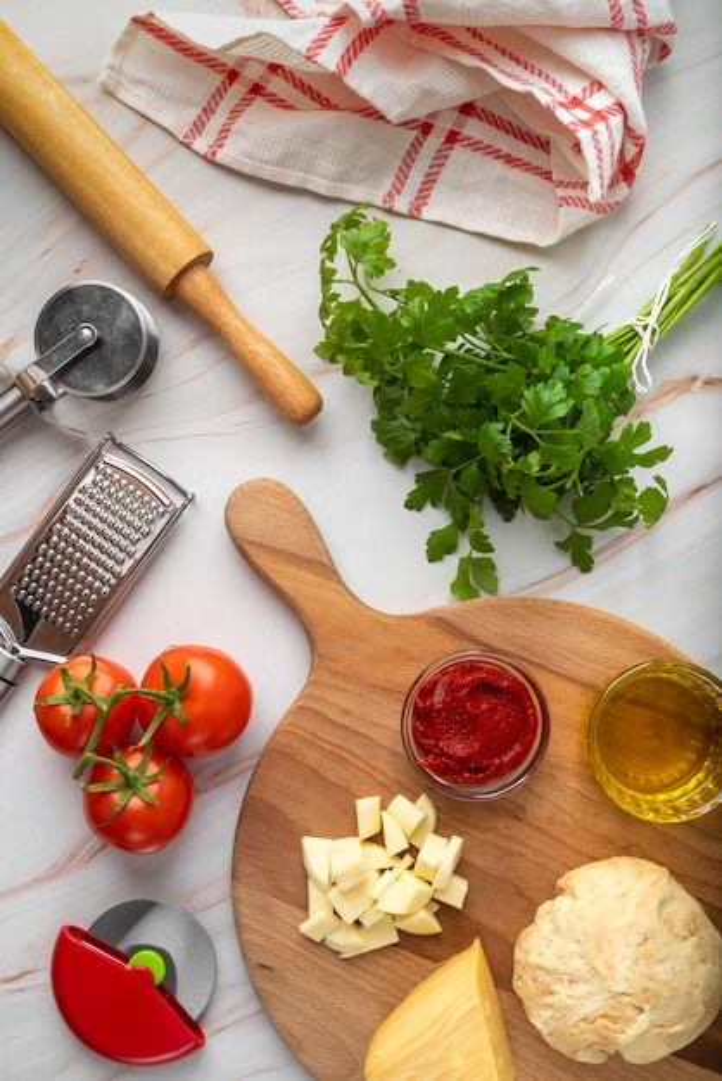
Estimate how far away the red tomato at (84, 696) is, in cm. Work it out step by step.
Opposite edges: (77, 656), (77, 759)
True span parallel to the image plane ≈ 5.5 cm
Apparent span = 759 - 656 = 103 px
Focal length ≈ 1500 px
Distance from the camera = focal length × true span / apparent span = 1500 × 5.5 / 103 = 80.1 cm
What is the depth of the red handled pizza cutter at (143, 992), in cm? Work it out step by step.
Opposite edges: (50, 979), (216, 979)
True span parallel to the image plane ≈ 9.1 cm
Apparent span = 216 - 50 = 166 px
Distance from the camera = focal length × true span / apparent span = 1500 × 9.1 / 166 = 82.2 cm
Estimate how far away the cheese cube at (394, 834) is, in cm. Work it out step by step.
Opposite edges: (383, 811), (399, 854)
True span parallel to the image plane ≈ 2.5 cm
Apparent span = √((399 - 383)² + (854 - 811)²) = 46 px
Distance from the camera = focal length × true span / apparent span = 1500 × 2.5 / 46 = 81.5 cm
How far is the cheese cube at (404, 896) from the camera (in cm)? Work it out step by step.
Opposite edges: (414, 873), (383, 913)
True span parallel to the image plane ≈ 2.6 cm
Apparent span = √((414 - 383)² + (913 - 873)²) = 51 px
Distance from the camera = focal length × true span / apparent span = 1500 × 2.6 / 51 = 76.5 cm
